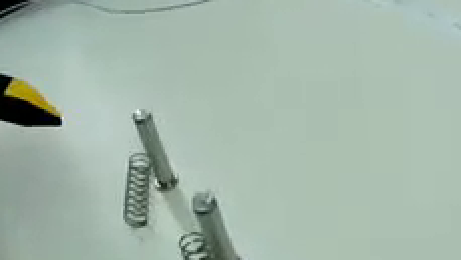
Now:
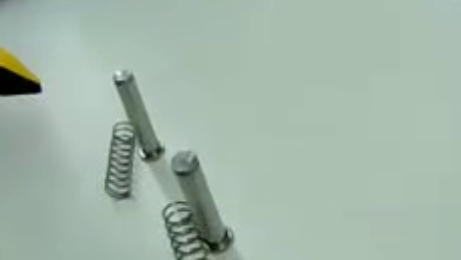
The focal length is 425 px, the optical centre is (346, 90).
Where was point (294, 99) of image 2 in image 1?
[300, 135]
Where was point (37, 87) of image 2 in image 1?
[58, 120]
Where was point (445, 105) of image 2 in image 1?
[441, 143]
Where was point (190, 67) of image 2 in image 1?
[200, 99]
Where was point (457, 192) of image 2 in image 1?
[450, 227]
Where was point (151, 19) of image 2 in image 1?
[162, 47]
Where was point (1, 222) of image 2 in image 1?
[21, 244]
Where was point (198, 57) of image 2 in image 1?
[208, 89]
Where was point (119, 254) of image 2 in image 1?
out of view
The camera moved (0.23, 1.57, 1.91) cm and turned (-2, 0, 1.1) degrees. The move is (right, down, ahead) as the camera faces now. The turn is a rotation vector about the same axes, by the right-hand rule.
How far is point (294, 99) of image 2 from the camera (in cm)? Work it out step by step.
In image 1: (300, 135)
Lens distortion: small
Without the rotation = (300, 135) rotated by (2, 0, -1.1) degrees = (301, 121)
Parallax in y = 121 - 99 = 22 px
Pixels from centre = 121 - 90 = 31 px
Depth = (focal length * move down - pixels from centre * move ahead) / parallax = (425 * 1.57 - 31 * 1.91) / 22 = (667.25 - 59.21) / 22 = 608.04 / 22 = 27.6 cm
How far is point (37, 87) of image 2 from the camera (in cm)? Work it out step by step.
In image 1: (58, 120)
Lens distortion: too large to triangulate
Depth: about 21.5 cm
